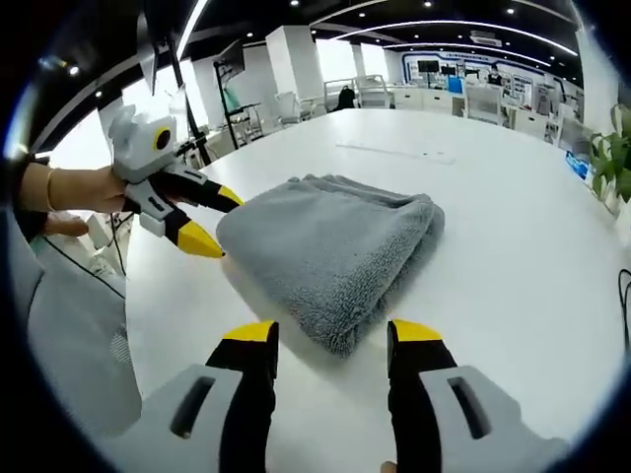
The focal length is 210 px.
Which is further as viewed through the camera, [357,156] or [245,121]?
[245,121]

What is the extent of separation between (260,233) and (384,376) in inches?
6.20

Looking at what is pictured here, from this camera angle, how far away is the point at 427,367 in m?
0.06

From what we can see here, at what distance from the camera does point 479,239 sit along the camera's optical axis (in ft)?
0.61

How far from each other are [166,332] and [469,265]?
333 millimetres

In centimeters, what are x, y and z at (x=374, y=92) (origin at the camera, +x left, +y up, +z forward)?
(-66.6, 191.1, 237.2)

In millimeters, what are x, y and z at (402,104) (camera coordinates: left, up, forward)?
(-1012, 1654, 2259)

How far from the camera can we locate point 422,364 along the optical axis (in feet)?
0.21

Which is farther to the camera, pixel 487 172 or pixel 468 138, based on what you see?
pixel 468 138

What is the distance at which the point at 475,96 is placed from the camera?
1.56m

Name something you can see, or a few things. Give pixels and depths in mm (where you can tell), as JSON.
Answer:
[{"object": "towel", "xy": [330, 246], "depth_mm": 149}, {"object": "chair", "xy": [69, 336]}]

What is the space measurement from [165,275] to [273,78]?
215.19 inches

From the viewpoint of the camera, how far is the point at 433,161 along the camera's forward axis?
1.144 feet

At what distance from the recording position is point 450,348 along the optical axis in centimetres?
11.7

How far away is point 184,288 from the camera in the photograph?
0.21 metres

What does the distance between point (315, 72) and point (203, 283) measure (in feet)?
16.61

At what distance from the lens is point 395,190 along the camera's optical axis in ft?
0.95

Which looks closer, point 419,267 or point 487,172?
point 419,267
